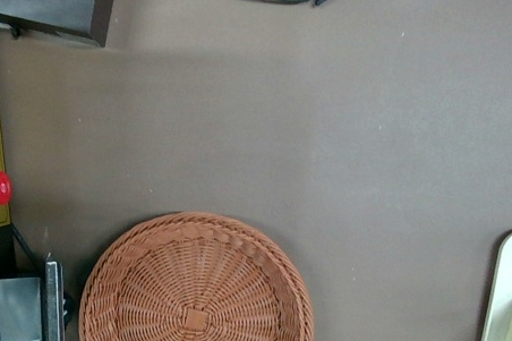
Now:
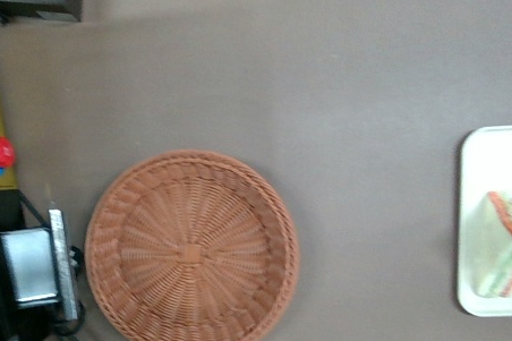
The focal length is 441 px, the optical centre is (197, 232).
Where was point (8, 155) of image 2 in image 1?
[4, 192]
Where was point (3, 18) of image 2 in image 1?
[16, 30]
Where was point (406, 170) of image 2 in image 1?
[437, 259]
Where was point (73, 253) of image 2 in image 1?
[65, 302]
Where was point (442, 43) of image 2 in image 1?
[497, 130]
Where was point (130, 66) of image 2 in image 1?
[153, 104]
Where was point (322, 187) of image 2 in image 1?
[345, 265]
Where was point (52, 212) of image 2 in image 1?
[48, 263]
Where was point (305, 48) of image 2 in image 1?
[349, 113]
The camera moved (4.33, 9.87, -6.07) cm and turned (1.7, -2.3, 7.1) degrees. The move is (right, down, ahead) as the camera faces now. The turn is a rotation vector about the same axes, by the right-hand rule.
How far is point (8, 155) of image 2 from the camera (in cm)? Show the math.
Match in image 1: (4, 192)
Lens distortion: small
Corrected for the turn = (4, 192) rotated by (-1.7, 2.3, -7.1) degrees = (22, 228)
Parallax in y = 228 - 155 = 73 px
Pixels from centre = 228 - 232 = -4 px
Depth = (focal length * move down - pixels from centre * move ahead) / parallax = (441 * 9.87 - (-4) * (-6.07)) / 73 = (4352.67 - 24.28) / 73 = 4328.39 / 73 = 59.3 cm
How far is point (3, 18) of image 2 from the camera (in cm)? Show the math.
Match in image 1: (16, 30)
Lens distortion: small
Corrected for the turn = (16, 30) rotated by (-1.7, 2.3, -7.1) degrees = (16, 71)
Parallax in y = 71 - 18 = 53 px
Pixels from centre = 71 - 232 = -161 px
Depth = (focal length * move down - pixels from centre * move ahead) / parallax = (441 * 9.87 - (-161) * (-6.07)) / 53 = (4352.67 - 977.27) / 53 = 3375.4 / 53 = 63.7 cm
